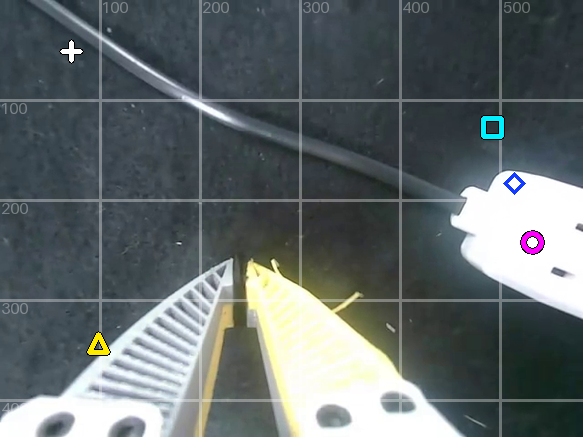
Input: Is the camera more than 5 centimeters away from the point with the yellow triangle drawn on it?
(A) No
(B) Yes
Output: B
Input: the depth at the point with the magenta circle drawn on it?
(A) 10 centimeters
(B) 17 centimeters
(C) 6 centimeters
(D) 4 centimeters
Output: A
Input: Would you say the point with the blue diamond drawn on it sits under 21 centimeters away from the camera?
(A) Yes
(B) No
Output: A
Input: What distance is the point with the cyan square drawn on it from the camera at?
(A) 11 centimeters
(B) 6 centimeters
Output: A
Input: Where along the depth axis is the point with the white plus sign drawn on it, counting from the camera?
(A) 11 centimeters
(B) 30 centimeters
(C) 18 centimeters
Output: A
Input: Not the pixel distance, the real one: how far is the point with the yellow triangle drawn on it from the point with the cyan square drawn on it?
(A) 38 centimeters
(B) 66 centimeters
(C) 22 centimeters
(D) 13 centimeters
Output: D
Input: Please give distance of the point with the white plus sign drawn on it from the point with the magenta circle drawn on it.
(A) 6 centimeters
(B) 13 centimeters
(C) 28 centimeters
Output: B
